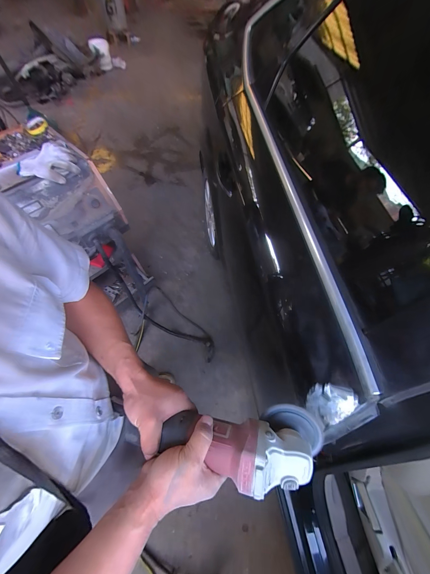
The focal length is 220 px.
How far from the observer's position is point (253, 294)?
150.4cm

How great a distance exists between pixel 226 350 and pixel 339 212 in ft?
4.56

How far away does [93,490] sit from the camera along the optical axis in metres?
0.43

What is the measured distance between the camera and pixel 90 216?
3.001ft

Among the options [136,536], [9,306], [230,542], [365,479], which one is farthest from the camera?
[230,542]

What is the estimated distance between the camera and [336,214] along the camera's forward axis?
1782 millimetres

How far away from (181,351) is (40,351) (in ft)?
4.29

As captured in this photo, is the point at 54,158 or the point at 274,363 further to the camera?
the point at 274,363

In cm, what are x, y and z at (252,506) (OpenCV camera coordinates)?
(18.4, 106.9, 108.5)

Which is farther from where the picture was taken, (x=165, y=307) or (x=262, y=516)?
(x=165, y=307)

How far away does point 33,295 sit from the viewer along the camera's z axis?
232 mm

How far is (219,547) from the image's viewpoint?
1.04 meters

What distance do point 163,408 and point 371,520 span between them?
0.86 metres

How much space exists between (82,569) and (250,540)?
48.66 inches

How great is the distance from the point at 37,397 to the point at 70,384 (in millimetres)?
60

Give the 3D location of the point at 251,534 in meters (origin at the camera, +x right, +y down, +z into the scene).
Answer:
(0.173, 1.167, 1.048)

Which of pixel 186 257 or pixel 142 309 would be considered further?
pixel 186 257

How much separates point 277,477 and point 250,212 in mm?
1300

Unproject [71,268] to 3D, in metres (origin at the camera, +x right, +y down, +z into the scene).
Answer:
(-0.218, -0.028, 0.337)

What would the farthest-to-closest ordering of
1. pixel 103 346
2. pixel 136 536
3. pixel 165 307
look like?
pixel 165 307
pixel 103 346
pixel 136 536

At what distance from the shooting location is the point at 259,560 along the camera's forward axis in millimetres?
1009

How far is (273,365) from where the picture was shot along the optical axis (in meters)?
1.32

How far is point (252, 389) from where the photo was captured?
1307 mm
